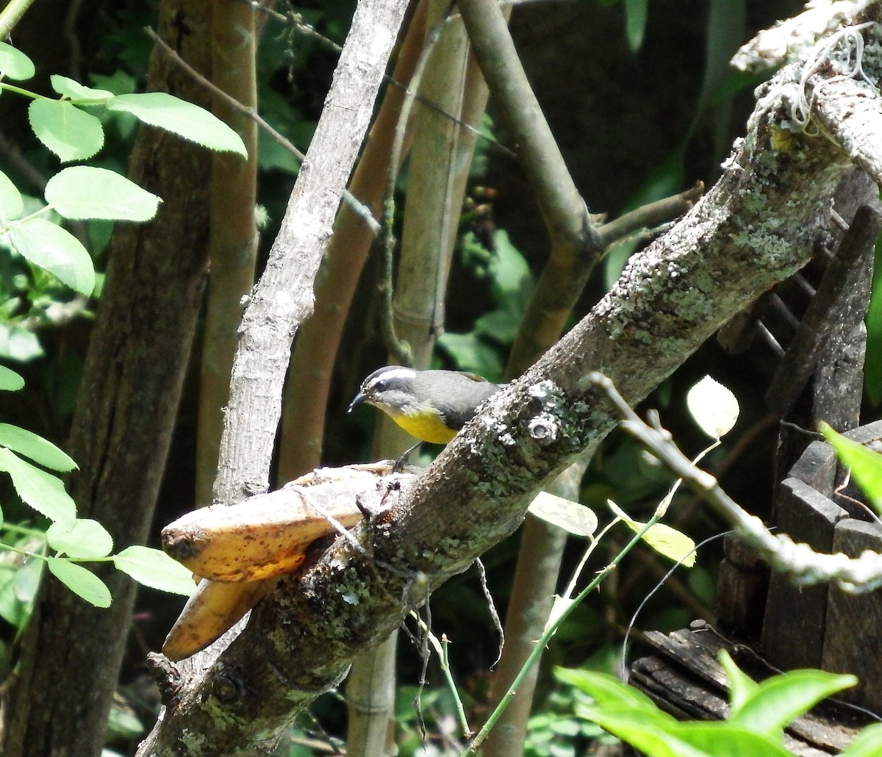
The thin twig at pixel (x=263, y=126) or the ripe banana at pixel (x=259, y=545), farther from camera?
I think the thin twig.

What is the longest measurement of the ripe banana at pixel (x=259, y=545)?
I make the ripe banana at pixel (x=259, y=545) about 6.0 inches.

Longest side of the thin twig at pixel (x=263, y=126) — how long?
Roughly 8.5 inches.

